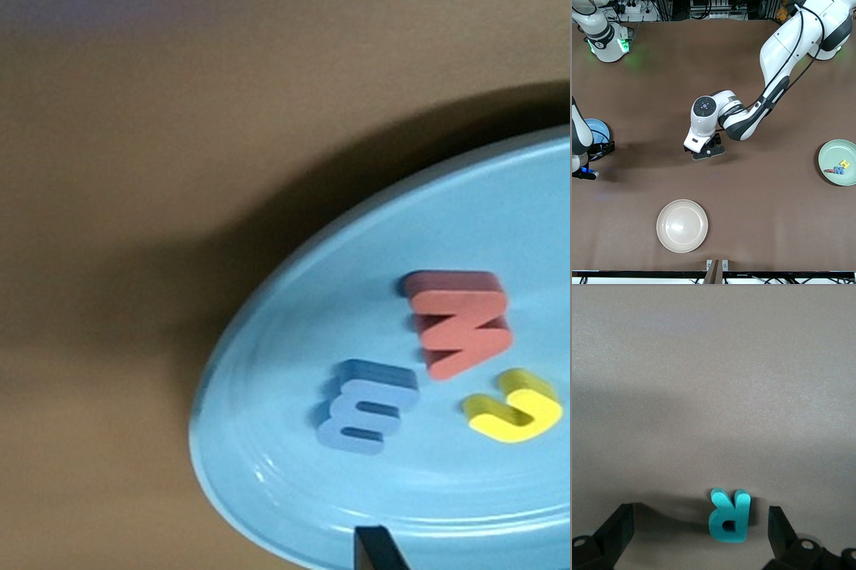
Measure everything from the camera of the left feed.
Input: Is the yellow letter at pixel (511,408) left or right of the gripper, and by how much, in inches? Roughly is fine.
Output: right 4
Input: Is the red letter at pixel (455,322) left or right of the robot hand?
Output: right
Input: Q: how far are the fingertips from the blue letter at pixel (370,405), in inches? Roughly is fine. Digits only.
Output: 3
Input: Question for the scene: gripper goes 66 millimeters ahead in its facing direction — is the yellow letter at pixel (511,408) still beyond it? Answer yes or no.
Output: No
